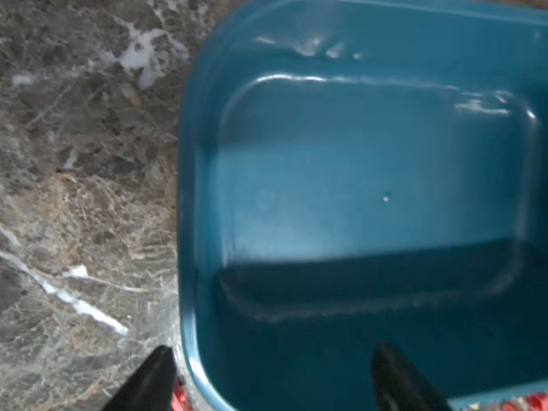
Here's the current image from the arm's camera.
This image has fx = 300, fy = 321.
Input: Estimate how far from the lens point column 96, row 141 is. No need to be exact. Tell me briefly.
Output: It's about 151 mm away.
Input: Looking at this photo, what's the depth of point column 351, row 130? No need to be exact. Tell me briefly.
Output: Roughly 177 mm from the viewpoint.
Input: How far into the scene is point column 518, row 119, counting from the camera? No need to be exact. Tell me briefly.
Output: The camera is 201 mm from point column 518, row 119.
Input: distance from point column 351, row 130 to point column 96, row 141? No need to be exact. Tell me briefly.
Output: Approximately 140 mm.
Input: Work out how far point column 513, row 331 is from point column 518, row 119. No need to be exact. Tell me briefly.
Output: About 131 mm, straight-line.
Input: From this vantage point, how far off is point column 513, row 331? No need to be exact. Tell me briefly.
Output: About 200 mm from the camera.
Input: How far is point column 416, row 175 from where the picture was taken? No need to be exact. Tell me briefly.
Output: Point column 416, row 175 sits about 193 mm away.
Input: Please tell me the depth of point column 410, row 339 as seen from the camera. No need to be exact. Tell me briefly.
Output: The camera is 190 mm from point column 410, row 339.
